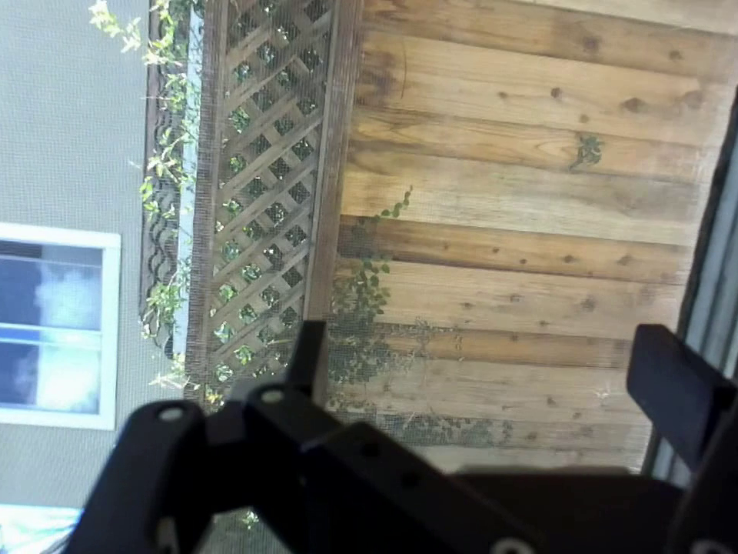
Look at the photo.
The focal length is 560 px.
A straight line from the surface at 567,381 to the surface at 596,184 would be 61 cm long.
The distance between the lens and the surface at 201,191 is 152 cm.
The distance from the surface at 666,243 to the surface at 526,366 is 56 cm.
